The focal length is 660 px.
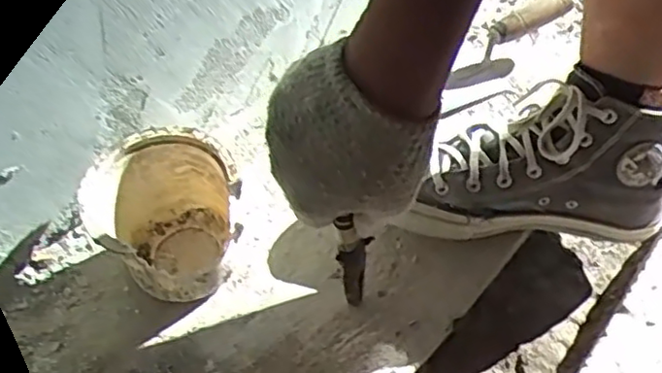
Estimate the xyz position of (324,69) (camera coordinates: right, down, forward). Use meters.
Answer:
(-0.003, -0.062, 0.353)

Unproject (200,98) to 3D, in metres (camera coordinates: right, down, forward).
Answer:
(-0.117, -0.079, 0.595)

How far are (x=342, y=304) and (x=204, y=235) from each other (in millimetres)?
136

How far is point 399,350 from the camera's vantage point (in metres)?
0.517

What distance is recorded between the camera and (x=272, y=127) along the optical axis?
377 mm

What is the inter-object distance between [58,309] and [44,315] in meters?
0.011

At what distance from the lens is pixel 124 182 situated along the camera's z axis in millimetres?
522

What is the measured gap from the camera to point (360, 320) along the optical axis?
1.735ft

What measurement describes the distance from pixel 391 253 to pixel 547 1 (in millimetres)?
311

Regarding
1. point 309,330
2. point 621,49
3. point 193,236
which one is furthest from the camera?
point 193,236

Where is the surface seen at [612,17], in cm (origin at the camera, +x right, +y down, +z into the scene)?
(19.6, -11.7, 46.1)

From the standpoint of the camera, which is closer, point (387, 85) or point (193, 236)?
point (387, 85)

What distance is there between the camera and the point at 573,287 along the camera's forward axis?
0.603 m

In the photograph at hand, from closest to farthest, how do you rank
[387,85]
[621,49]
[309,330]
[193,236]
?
[387,85], [621,49], [309,330], [193,236]

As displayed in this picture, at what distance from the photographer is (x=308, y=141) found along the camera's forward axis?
35.3cm

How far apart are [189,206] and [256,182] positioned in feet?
0.213

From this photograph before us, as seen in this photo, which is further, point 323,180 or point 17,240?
point 17,240

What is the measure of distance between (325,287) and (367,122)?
9.41 inches

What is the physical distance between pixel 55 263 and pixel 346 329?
0.247m

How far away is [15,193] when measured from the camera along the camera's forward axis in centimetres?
48.9

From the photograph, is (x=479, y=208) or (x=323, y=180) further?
(x=479, y=208)

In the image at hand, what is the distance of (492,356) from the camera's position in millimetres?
549

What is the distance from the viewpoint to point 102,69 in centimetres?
48.8
